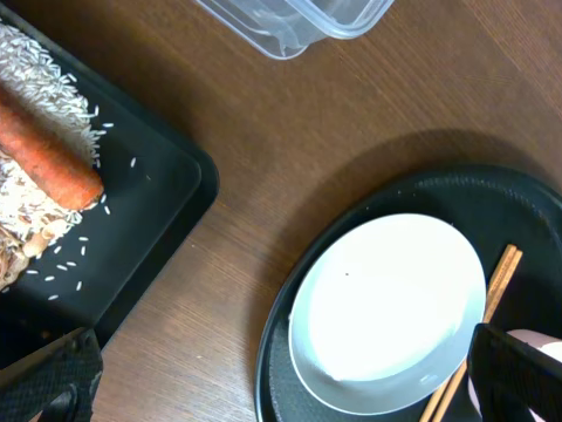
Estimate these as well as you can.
left or right: which way does the white bowl seen at (389, 305) go to reach the carrot?
left
Hey, in this wrist-cam shot, is the carrot down or up from the white bowl seen at (389, 305)?
up
Is a gripper opening of 88 millimetres wide enough to fit around the white bowl seen at (389, 305)? Answer yes or no.
no
Quick one: is the white bowl seen at (389, 305) farther from the lens than the carrot, or closer?
farther
